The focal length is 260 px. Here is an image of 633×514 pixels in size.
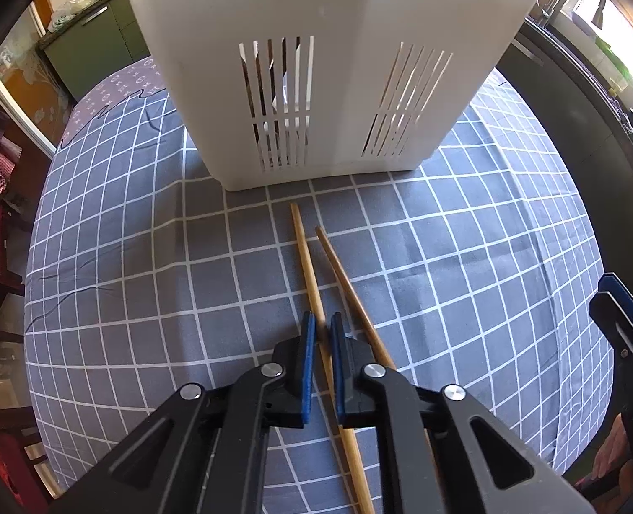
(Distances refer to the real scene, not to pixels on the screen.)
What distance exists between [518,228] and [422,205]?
8.9 cm

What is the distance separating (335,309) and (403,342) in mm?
42

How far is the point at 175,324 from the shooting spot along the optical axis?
4.91 inches

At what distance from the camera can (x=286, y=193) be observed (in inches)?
5.88

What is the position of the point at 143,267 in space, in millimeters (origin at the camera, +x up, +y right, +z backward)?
(-6, -106, -132)

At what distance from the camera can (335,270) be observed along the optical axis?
5.39 inches

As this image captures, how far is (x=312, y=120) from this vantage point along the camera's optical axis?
0.100 meters

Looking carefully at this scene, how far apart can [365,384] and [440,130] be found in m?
0.127

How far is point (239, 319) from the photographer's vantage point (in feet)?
0.421

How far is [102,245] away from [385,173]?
0.202m

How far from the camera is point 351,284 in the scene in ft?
0.438

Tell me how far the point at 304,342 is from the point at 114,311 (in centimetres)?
12.6

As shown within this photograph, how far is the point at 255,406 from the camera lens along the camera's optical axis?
64 millimetres

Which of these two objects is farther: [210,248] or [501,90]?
[501,90]

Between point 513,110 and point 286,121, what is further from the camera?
point 513,110

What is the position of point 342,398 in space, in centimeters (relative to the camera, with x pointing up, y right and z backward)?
(-4.5, 0.8, -7.3)

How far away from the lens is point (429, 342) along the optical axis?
0.130 meters

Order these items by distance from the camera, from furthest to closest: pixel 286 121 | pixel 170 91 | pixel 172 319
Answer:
pixel 172 319 → pixel 286 121 → pixel 170 91

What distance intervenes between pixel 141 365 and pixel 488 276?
0.223 m

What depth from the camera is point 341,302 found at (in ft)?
0.439

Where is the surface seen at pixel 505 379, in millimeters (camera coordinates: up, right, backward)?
(-82, 126, -124)

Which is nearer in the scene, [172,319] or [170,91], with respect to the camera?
[170,91]

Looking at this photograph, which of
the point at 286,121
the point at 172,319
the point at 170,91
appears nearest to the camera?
the point at 170,91
